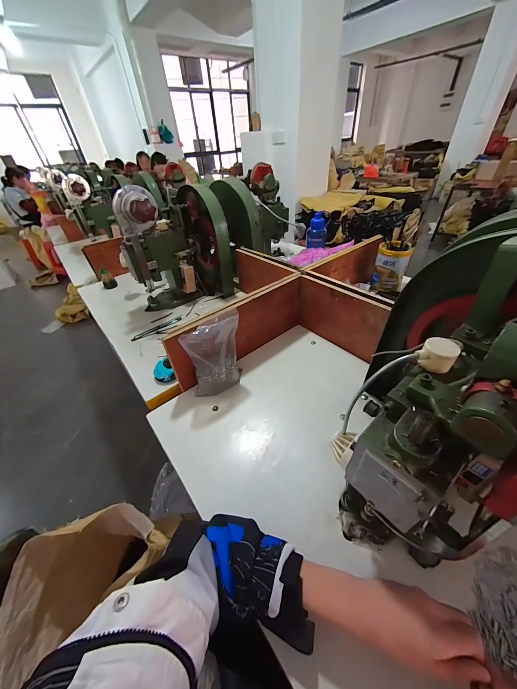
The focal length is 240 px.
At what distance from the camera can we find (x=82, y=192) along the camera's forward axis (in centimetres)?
140.3

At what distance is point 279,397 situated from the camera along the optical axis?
2.156 ft

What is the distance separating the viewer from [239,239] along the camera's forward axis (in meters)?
1.144

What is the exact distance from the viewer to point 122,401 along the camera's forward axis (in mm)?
1484

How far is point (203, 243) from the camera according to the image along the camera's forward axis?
1.109 m

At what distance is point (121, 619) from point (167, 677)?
0.059m

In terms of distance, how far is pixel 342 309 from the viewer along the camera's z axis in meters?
0.717

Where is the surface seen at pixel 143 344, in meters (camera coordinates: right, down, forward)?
(-0.423, -0.001, 0.886)

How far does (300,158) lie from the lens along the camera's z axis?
2.340 meters

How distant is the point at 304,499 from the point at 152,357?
64.9 cm

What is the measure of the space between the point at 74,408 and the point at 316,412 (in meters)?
1.732

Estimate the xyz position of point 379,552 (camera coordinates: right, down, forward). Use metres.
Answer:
(0.205, 0.351, 0.409)

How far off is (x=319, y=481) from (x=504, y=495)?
362 mm

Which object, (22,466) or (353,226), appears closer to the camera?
(22,466)

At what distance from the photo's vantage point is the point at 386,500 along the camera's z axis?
300mm

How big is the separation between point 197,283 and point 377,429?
1002 millimetres

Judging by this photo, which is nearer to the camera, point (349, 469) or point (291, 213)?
point (349, 469)

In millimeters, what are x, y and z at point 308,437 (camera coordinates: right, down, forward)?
(120, 221, 577)

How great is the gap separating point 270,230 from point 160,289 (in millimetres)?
631

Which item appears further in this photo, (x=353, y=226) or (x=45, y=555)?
(x=353, y=226)

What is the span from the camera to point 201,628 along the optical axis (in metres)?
0.258

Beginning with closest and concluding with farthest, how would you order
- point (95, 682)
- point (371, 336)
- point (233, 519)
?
point (95, 682), point (233, 519), point (371, 336)

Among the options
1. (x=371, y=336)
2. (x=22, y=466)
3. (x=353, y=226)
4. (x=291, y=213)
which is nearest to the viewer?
(x=371, y=336)
